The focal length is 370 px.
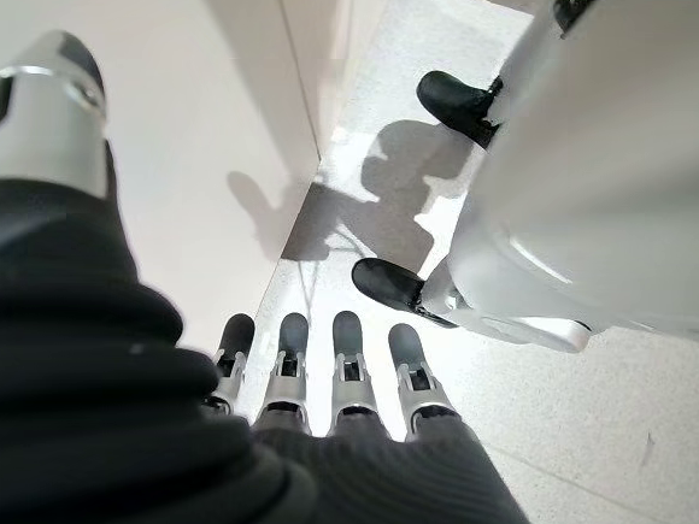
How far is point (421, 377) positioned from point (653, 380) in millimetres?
695

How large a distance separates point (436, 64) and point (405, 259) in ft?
1.078

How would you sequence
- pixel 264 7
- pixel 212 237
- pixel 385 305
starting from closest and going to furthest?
pixel 264 7 → pixel 212 237 → pixel 385 305

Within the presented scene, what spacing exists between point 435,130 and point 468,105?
0.058m

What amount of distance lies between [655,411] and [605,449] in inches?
3.70

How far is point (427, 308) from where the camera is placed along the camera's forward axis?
20.79 inches

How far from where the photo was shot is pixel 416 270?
0.626 m

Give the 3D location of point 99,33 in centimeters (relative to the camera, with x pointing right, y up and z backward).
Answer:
(-9.5, 8.7, -13.6)

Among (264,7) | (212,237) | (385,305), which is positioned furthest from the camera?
(385,305)

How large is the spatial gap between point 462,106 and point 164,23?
20.88 inches

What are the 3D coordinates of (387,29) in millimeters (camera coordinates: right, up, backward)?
(62, 390, -644)

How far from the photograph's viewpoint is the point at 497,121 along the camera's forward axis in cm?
58.0

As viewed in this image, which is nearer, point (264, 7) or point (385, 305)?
point (264, 7)

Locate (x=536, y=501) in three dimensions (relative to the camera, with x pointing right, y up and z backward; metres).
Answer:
(0.274, -0.356, -0.624)

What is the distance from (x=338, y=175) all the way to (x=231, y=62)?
0.399 m

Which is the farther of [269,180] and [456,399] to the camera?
[456,399]

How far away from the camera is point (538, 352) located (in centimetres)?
63.5

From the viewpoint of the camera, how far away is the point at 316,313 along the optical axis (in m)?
0.611

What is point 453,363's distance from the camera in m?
0.626

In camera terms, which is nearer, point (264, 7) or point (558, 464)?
point (264, 7)

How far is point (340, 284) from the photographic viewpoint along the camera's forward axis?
0.616 meters

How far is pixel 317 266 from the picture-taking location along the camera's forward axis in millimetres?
615

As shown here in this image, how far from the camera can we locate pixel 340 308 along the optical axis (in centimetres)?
61.4
